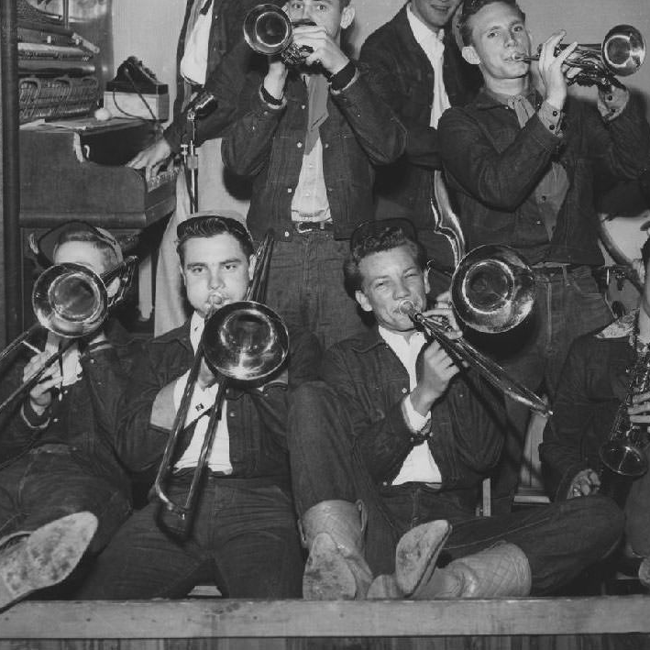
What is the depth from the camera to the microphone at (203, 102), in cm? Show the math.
Edges: (184, 111), (215, 97)
Real size across the view ≈ 10.5 cm
Size in pixels = √((215 - 184)² + (111 - 97)²) = 34 px
Focal length ≈ 1410 px
Distance from the camera = focal length × real size / size in pixels = 1410 × 10.5 / 34 = 435.4 cm
